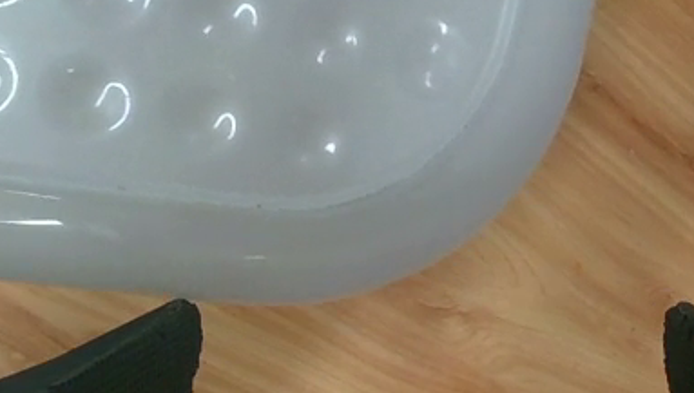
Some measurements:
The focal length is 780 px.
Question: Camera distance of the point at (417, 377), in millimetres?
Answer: 298

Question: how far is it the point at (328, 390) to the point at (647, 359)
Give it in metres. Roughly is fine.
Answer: 0.13

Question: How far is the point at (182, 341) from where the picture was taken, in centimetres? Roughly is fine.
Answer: 15

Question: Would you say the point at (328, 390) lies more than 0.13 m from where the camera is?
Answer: Yes

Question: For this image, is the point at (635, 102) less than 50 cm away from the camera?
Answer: Yes

